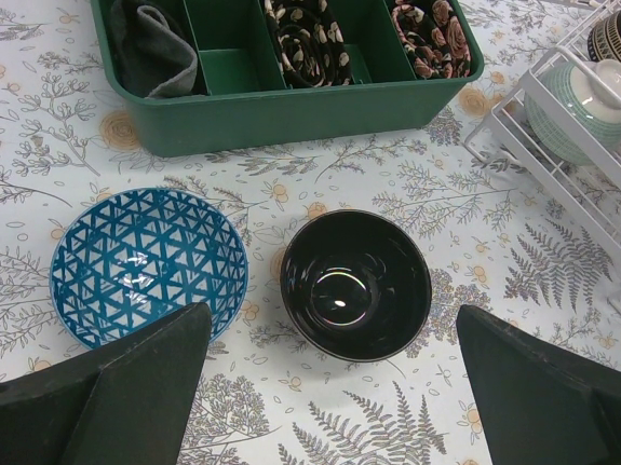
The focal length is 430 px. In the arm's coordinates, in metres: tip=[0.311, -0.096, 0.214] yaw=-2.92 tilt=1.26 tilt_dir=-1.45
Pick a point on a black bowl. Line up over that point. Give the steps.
Black bowl: at (355, 283)
Going straight down, the gripper lands at: (261, 373)
Error right in the picture ~ 0.069 m
Error up in the picture ~ 0.074 m
Picture right, in the arm's axes = (cos(yaw), sin(yaw)) = (cos(-2.92), sin(-2.92)) = (-0.976, -0.220)
Picture up, in the arm's axes = (-sin(yaw), cos(yaw)) = (0.220, -0.976)
Move = error right * picture right + error up * picture up = 0.069 * (-0.976, -0.220) + 0.074 * (0.220, -0.976) = (-0.051, -0.087) m
Target = tip + move = (0.311, -0.096) + (-0.051, -0.087) = (0.260, -0.183) m
Distance to move = sqrt((-0.051)**2 + (-0.087)**2) = 0.101 m
Lined up to begin with (within 0.02 m)? 0.101 >= 0.02, so no
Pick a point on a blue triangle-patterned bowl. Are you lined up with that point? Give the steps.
Blue triangle-patterned bowl: at (147, 264)
Going straight down, the gripper lands at: (261, 373)
Error right in the picture ~ -0.091 m
Error up in the picture ~ 0.074 m
Picture right, in the arm's axes = (cos(yaw), sin(yaw)) = (cos(-2.92), sin(-2.92)) = (-0.976, -0.220)
Picture up, in the arm's axes = (-sin(yaw), cos(yaw)) = (0.220, -0.976)
Move = error right * picture right + error up * picture up = -0.091 * (-0.976, -0.220) + 0.074 * (0.220, -0.976) = (0.105, -0.052) m
Target = tip + move = (0.311, -0.096) + (0.105, -0.052) = (0.416, -0.148) m
Distance to move = sqrt(0.105**2 + (-0.052)**2) = 0.117 m
Lined up (within 0.02 m)? 0.117 >= 0.02, so no
